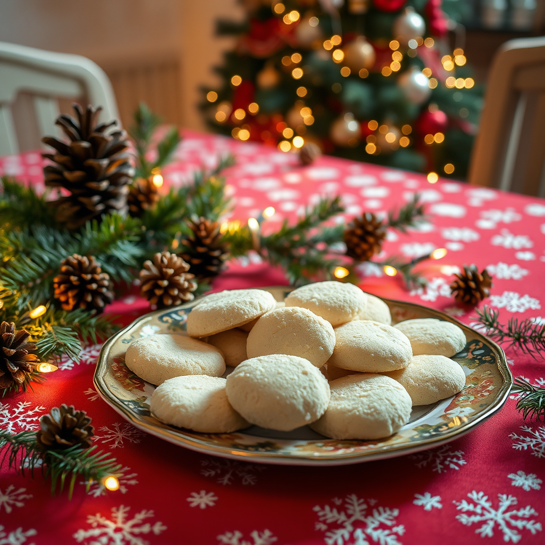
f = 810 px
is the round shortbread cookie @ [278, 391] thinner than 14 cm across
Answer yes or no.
Yes
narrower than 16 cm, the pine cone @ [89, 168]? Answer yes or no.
Yes
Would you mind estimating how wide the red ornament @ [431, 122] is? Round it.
I'd say 7 cm.
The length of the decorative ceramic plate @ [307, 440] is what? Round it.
About 25 cm, I think.
